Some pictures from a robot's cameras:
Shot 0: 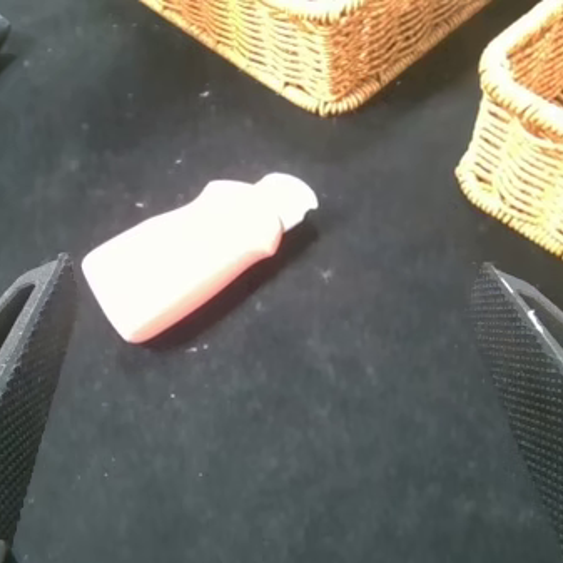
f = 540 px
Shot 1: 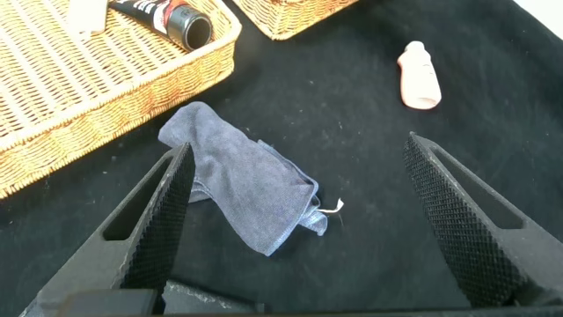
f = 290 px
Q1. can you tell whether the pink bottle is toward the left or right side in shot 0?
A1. left

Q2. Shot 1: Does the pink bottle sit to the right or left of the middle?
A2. right

